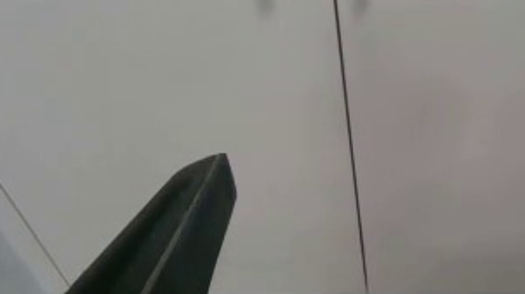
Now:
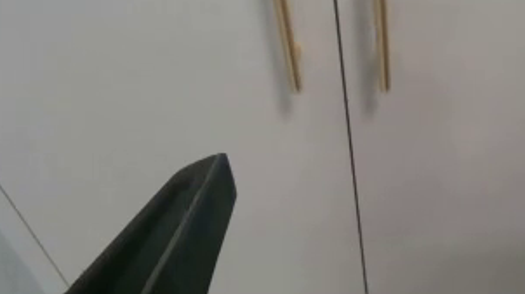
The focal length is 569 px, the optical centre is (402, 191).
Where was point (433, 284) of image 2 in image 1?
[434, 228]
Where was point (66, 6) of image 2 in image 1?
out of view
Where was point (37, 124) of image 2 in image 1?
out of view
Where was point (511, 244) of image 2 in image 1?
[521, 179]
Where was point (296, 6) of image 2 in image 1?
out of view
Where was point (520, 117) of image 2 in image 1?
out of view
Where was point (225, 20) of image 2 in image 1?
out of view
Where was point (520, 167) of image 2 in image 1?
out of view
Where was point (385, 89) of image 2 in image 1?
out of view
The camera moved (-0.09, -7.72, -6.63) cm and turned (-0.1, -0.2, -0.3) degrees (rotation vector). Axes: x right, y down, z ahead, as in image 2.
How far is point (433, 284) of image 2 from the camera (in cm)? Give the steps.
Match in image 1: (434, 228)
Lens distortion: small
With the camera's turn undone = (434, 228) rotated by (0.1, 0.2, 0.3) degrees = (436, 227)
Disparity in y = 227 − 284 = -57 px
Pixels from centre = 227 − 191 = 36 px
Depth = (focal length × move down − pixels from centre × move ahead) / disparity = (569 × (-7.72) − 36 × (-6.63)) / (-57) = (-4392.68 − (-238.68)) / (-57) = -4154 / (-57) = 72.9 cm
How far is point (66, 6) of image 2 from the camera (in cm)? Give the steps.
Match in image 1: out of view, so can't triangulate
Depth ≈ 46.1 cm
